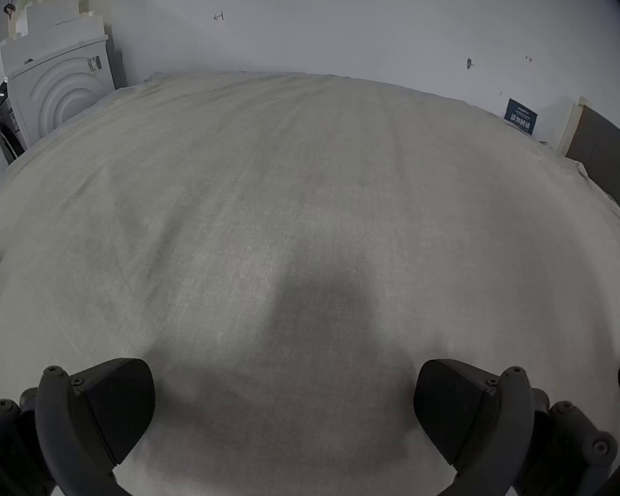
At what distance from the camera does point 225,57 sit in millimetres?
712

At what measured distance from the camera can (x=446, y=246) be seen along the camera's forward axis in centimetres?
13.5

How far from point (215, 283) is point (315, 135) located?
18.3 cm

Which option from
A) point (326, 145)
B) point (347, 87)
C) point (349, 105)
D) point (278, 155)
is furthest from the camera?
point (347, 87)

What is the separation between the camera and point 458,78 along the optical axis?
61.9 centimetres

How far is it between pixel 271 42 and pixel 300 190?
0.91 metres

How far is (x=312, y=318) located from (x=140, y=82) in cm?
141.9

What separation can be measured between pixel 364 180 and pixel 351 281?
0.298 ft

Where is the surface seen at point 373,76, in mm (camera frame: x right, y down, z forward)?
(255, -633, 706)

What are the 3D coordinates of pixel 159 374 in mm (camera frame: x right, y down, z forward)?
(-60, 53, 74)

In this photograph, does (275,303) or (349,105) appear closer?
(275,303)

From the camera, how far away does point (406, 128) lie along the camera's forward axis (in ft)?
0.89

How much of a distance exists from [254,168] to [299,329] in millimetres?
129

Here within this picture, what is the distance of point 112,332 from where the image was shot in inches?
3.12

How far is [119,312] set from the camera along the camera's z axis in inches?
3.39

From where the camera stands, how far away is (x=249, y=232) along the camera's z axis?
0.13 m

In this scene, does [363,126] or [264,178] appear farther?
[363,126]

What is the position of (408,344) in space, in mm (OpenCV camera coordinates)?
(45, 43, 95)

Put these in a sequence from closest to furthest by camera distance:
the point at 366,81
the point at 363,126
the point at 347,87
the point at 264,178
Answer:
the point at 264,178
the point at 363,126
the point at 347,87
the point at 366,81

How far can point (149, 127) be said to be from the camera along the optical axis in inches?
9.58

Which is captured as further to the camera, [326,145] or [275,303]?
[326,145]

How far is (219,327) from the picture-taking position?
9.1 centimetres
